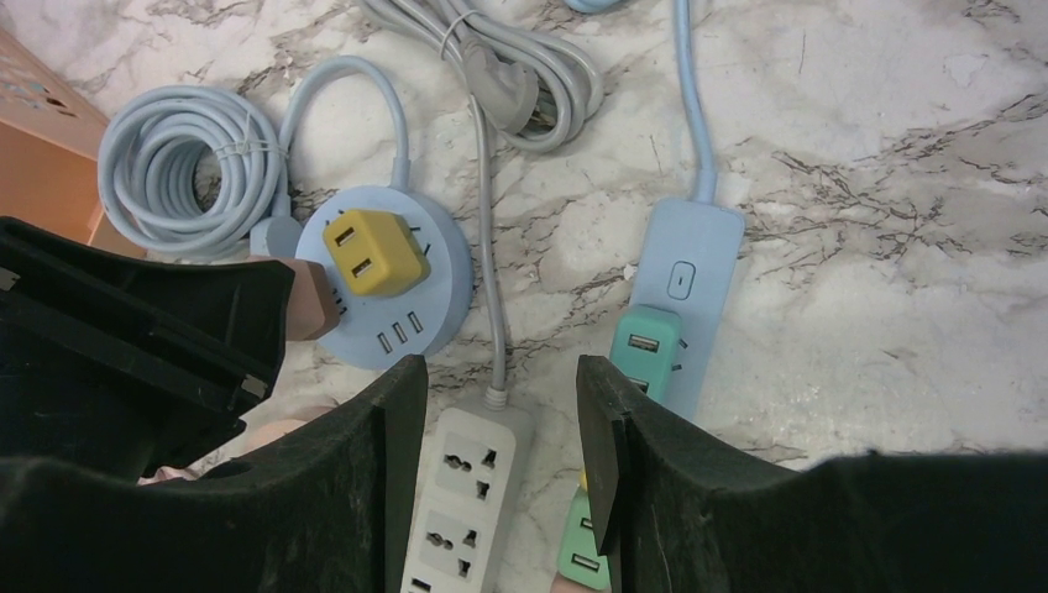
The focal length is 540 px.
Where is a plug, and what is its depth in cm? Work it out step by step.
Pixel: (372, 246)
Opposite edges: (352, 210), (398, 293)
Span in pixels = √((398 - 352)² + (293 - 210)²) = 95 px
Actual span ≈ 4.8 cm
Distance from the camera = focal length · actual span / span in pixels = 540 · 4.8 / 95 = 27.3 cm
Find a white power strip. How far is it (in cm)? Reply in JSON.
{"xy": [482, 441], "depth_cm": 29.5}
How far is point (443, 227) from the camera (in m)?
0.305
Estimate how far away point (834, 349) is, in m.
0.267
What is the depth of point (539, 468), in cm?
31.9
